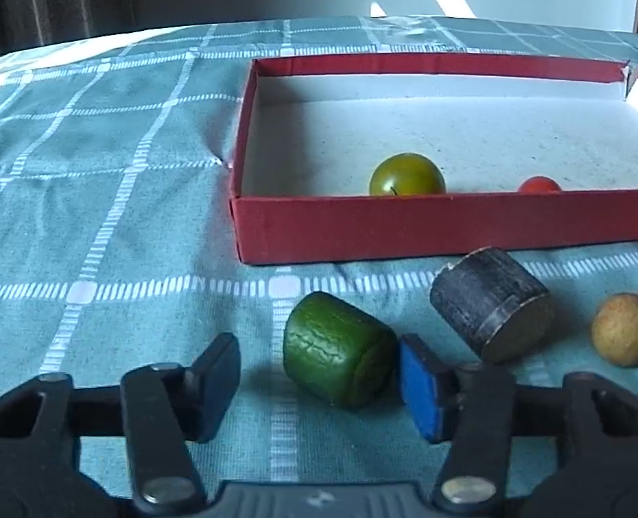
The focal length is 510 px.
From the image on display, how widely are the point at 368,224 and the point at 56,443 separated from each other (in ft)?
0.500

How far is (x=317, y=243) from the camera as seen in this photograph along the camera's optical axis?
20.9 cm

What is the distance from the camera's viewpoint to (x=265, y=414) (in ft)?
0.526

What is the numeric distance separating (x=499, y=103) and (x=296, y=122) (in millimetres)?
154

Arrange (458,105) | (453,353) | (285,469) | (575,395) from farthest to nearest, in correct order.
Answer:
(458,105), (453,353), (285,469), (575,395)

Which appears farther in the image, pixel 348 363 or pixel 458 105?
pixel 458 105

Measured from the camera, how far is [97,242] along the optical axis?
231mm

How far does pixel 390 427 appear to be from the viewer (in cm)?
15.6

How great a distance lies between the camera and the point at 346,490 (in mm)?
64

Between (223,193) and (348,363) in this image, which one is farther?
(223,193)

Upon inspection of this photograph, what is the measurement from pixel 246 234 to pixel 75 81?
33.6 cm

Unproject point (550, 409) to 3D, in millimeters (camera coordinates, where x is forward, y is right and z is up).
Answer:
(91, 45, -30)

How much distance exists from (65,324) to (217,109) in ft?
0.686

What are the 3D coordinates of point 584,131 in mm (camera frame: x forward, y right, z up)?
(321, 189, 88)

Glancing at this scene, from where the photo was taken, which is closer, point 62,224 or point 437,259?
point 437,259

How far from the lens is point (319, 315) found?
159 mm

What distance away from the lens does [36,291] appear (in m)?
0.204

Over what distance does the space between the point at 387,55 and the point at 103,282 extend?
25.1cm

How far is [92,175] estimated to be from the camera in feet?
0.920

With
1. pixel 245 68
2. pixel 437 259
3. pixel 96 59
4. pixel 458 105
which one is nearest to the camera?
pixel 437 259

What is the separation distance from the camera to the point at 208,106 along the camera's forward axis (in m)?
0.353

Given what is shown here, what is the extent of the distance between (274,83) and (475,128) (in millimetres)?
143

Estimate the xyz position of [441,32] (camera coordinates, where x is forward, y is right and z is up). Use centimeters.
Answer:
(52.7, 14.0, 25.5)
